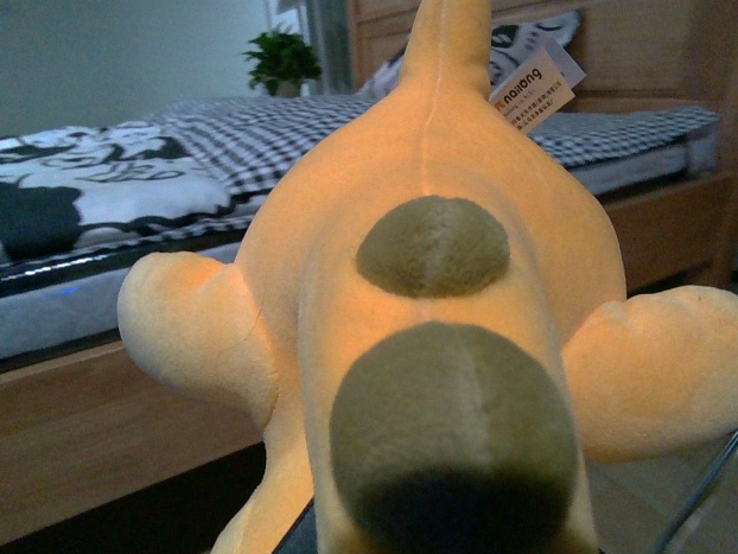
measured depth of pixel (445, 220) = 2.6 inches
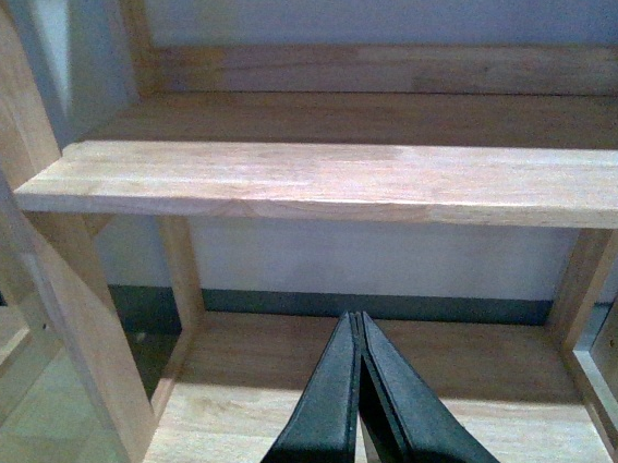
measured depth of pixel (400, 425) = 2.6 inches
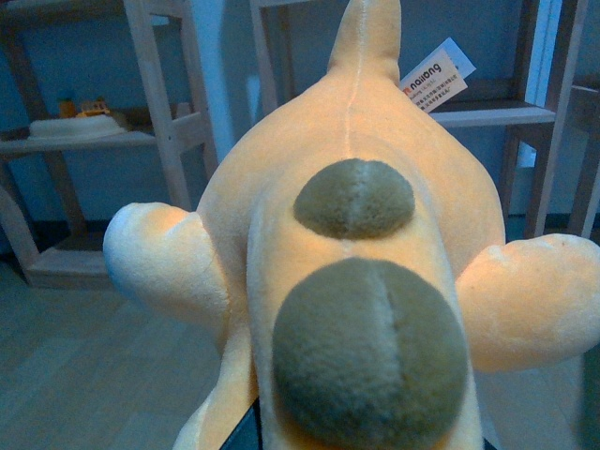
measured depth of pixel (82, 330) = 39.7 inches
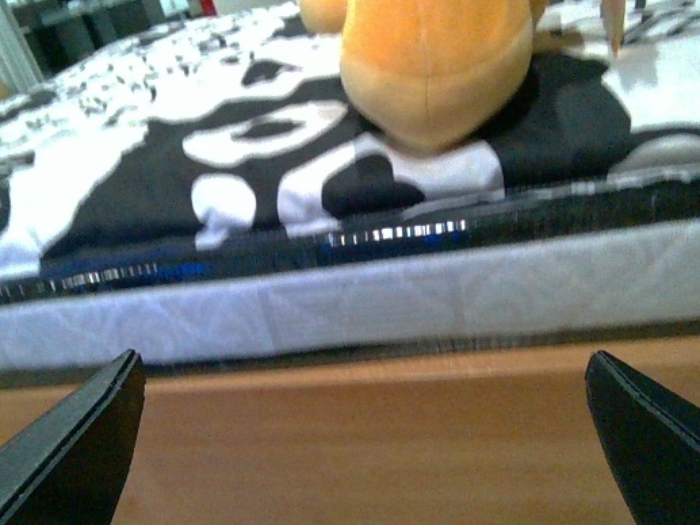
measured depth of pixel (110, 248) = 12.9 inches
